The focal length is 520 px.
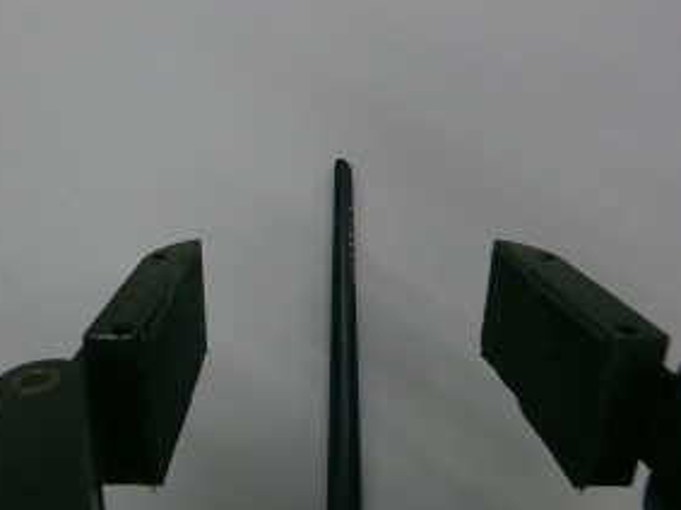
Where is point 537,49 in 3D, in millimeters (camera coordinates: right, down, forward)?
(66, -69, 178)

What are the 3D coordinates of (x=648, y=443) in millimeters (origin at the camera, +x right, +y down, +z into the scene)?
(41, 25, 74)

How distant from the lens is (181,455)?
12.5 centimetres

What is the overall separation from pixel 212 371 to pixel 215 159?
0.062m

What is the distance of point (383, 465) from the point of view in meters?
0.130

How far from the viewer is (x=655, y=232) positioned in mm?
160

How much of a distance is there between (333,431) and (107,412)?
0.074 meters

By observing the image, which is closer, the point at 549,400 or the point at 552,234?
the point at 549,400

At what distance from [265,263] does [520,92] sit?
100 mm

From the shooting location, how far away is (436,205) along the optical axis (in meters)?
0.155

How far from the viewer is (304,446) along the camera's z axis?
0.424 feet

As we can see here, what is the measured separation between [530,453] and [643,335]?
76 mm

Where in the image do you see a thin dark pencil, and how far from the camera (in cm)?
(342, 342), 13.6 cm

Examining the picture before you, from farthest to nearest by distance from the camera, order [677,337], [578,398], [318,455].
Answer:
[677,337] → [318,455] → [578,398]

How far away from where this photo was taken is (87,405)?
0.059 meters

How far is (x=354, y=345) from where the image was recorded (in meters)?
0.137

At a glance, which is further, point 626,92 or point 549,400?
point 626,92

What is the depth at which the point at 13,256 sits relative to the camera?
0.447ft
